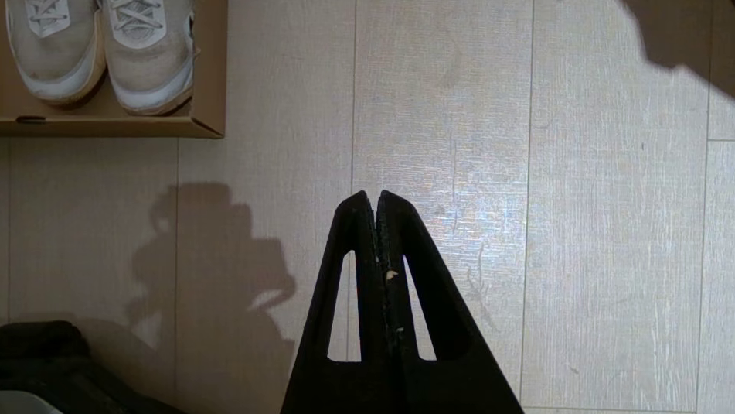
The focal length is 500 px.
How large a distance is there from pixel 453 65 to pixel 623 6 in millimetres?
218

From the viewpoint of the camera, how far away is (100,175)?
58.9 centimetres

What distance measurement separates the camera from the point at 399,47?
2.006 feet

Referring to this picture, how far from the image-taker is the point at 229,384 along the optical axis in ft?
1.94

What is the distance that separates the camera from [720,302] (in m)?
0.63

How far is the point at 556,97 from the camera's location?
2.043ft

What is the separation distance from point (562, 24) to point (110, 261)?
62.3 cm

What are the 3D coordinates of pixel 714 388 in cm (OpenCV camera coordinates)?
(42.8, 22.5, 63.1)

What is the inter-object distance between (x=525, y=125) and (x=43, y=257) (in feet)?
2.02

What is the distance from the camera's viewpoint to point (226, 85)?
60.0 centimetres

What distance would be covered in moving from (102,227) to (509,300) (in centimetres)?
50.9

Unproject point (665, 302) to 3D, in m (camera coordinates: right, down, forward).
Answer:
(0.365, 0.119, 0.629)

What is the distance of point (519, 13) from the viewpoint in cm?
62.0

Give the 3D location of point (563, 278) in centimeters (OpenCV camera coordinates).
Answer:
(23.8, 8.8, 62.2)

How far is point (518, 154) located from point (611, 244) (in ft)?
0.52

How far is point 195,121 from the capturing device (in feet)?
1.68

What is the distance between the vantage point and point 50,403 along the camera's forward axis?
319mm

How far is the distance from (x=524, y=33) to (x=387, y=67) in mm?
171
